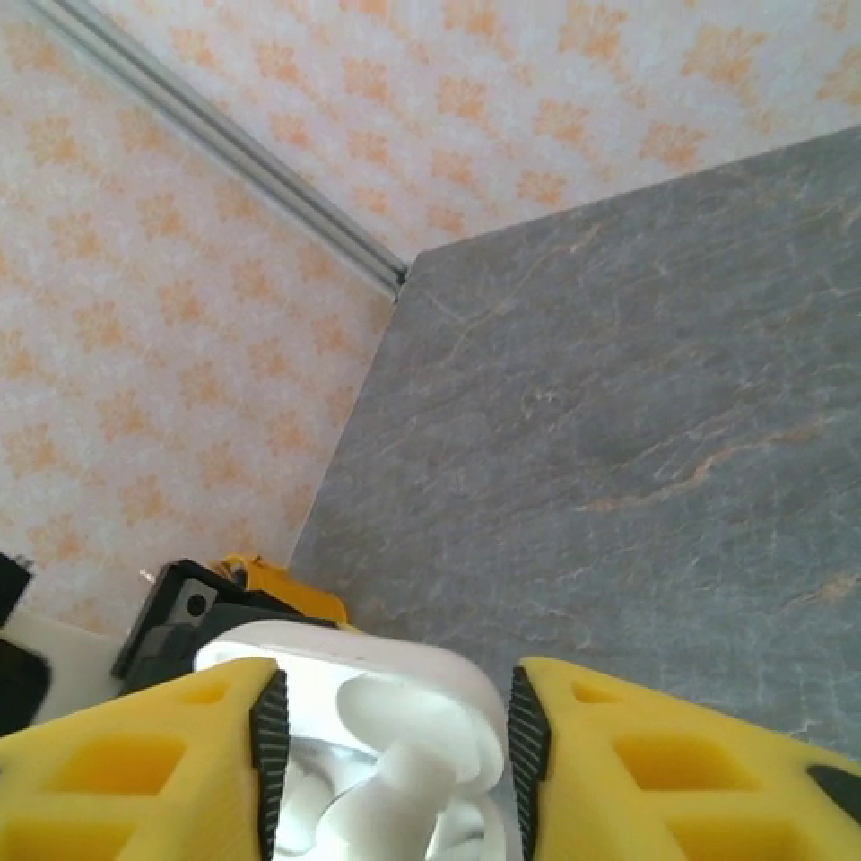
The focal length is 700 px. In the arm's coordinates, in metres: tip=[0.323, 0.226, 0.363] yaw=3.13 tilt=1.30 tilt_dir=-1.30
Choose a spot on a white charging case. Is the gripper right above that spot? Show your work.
White charging case: pixel (366, 695)
Going straight down, the gripper lands at: (475, 716)
Offset right in the picture ~ -0.018 m
Offset up in the picture ~ 0.008 m
Picture right, in the arm's axes = (cos(yaw), sin(yaw)) = (cos(3.13), sin(3.13)) = (-1.000, 0.012)
Picture up, in the arm's axes = (-sin(yaw), cos(yaw)) = (-0.012, -1.000)
Move = offset right * picture right + offset up * picture up = -0.018 * (-1.000, 0.012) + 0.008 * (-0.012, -1.000) = (0.018, -0.008) m
Goal = tip + move = (0.323, 0.226) + (0.018, -0.008) = (0.341, 0.218) m
Distance to move = sqrt(0.018**2 + (-0.008)**2) = 0.01970 m
Lined up (within 0.02 m)? 0.01970 < 0.02, so yes
